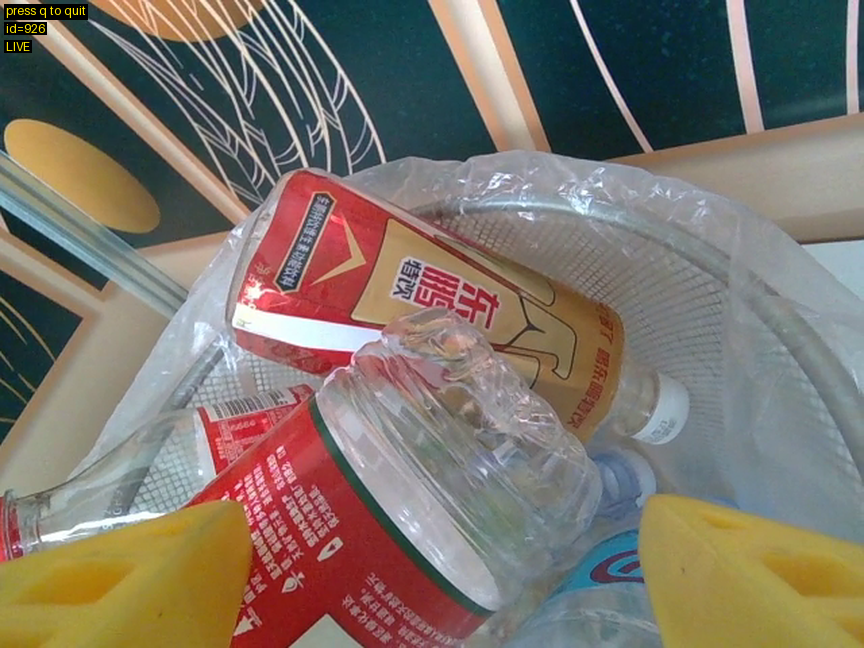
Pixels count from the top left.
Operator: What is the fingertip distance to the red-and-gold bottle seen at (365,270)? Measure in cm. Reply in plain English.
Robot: Measured at the fingertips, my distance to the red-and-gold bottle seen at (365,270) is 10.0 cm.
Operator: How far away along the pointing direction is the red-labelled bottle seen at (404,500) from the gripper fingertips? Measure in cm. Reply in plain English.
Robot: The along-axis distance from the fingertips to the red-labelled bottle seen at (404,500) works out to 0.9 cm.
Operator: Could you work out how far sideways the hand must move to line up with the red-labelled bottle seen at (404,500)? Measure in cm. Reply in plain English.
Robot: For the fingers to line up with the red-labelled bottle seen at (404,500), the hand should shift 0.7 cm to the left.
